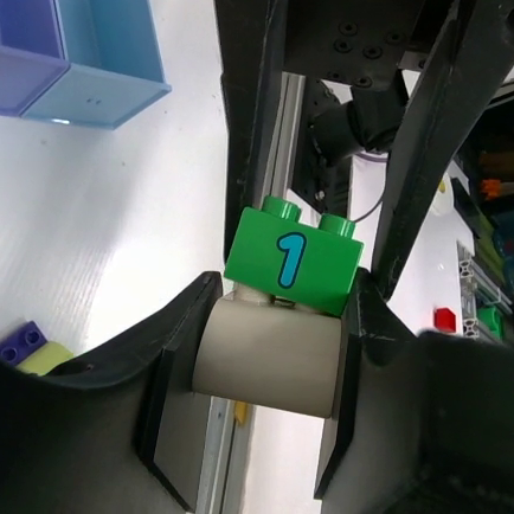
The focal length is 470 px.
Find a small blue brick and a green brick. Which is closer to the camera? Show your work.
Small blue brick: pixel (26, 339), depth ≈ 27.1 cm
Green brick: pixel (270, 241), depth ≈ 11.6 cm
Depths: 11.6 < 27.1
Answer: green brick
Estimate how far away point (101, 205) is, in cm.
34.5
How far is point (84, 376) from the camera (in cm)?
7.0
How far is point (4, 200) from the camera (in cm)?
29.3
